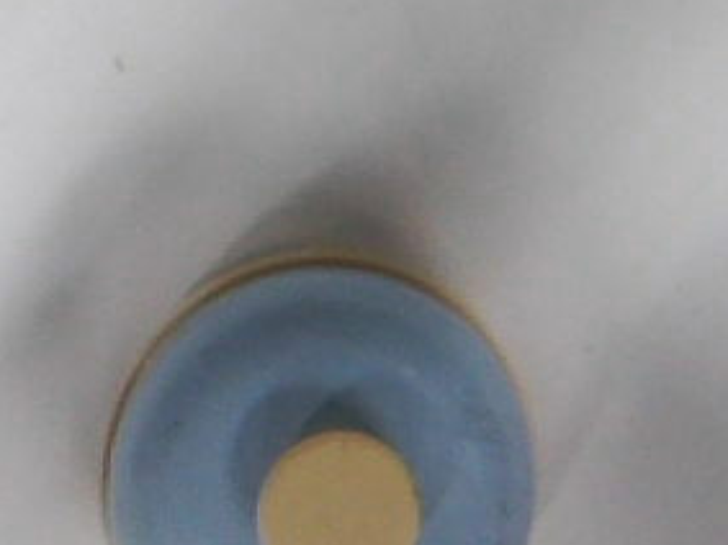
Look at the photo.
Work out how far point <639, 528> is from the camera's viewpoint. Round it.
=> About 19 cm.
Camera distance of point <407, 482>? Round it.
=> About 15 cm.
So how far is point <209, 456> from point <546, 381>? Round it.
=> About 6 cm.
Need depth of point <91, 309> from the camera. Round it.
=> About 19 cm.
